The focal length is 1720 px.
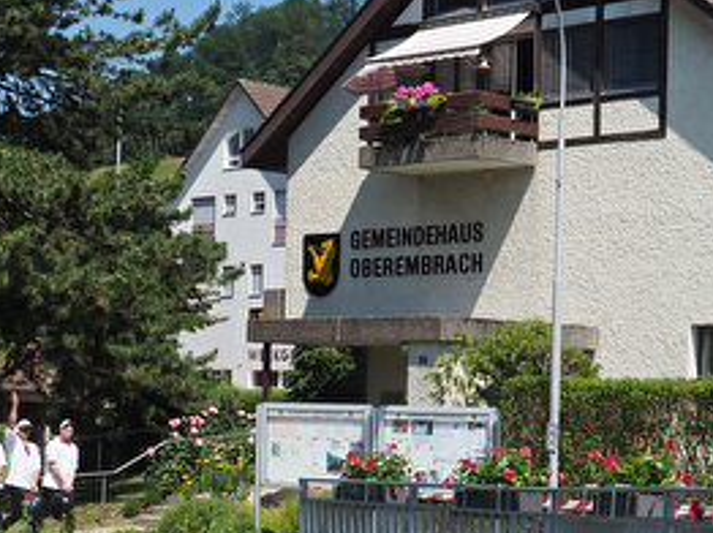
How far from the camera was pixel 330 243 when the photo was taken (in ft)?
96.3

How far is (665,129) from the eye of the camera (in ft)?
83.8

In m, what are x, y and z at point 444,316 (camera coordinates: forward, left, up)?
(27.10, -1.38, -0.79)

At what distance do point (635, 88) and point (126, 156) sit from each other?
35.7ft

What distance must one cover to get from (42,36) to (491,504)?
674 inches

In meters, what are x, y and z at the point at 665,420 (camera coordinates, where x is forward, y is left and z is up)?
(23.22, -4.10, -2.06)

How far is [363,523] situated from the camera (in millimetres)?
12996

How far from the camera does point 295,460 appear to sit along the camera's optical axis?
2060cm

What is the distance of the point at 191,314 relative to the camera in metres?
30.7

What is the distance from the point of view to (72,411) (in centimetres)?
2989

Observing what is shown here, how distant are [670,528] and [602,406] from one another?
15003 millimetres

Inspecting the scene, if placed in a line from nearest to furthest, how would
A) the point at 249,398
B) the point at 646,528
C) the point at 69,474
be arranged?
the point at 646,528, the point at 69,474, the point at 249,398

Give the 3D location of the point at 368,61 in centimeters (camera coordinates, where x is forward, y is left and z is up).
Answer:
(2864, -19, 337)

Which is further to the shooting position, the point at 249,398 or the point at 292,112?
the point at 249,398

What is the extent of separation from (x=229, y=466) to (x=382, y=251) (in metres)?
4.51

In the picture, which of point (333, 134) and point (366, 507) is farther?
point (333, 134)

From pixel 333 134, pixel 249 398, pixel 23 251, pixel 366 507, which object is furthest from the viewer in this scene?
pixel 249 398

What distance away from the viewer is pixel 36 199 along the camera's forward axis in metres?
25.9

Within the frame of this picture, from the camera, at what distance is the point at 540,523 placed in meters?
10.7

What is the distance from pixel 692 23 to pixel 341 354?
10.2m

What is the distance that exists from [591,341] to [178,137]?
8.85m

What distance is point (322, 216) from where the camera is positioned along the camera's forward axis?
2969 centimetres

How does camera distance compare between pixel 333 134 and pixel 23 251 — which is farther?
pixel 333 134
